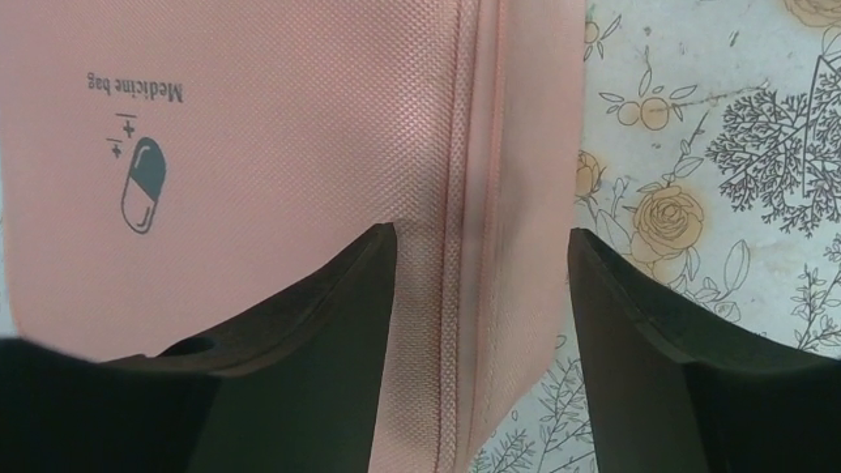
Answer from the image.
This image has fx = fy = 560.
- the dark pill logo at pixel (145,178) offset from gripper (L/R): 0.119 meters left
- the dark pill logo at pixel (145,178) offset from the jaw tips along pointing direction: 0.039 meters
